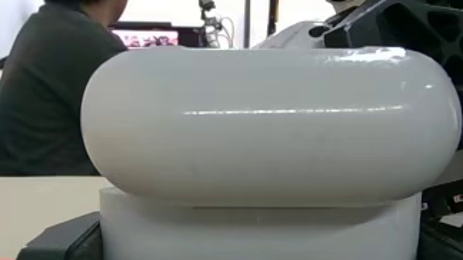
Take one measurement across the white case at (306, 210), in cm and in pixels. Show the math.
Physical size ≈ 5.0 cm
Edge pixels: (100, 209), (418, 211)
Apparent size = √((418 − 100)² + (211 − 209)²) = 318 px
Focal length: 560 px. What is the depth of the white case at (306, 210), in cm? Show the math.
Distance = focal length × physical size ÷ apparent size = 560 × 5.0 ÷ 318 = 8.8 cm
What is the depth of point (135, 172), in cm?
7.8
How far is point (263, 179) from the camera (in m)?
0.077
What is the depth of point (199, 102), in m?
0.076
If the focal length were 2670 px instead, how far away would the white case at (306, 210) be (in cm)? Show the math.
Distance = focal length × physical size ÷ apparent size = 2670 × 5.0 ÷ 318 = 42.0 cm
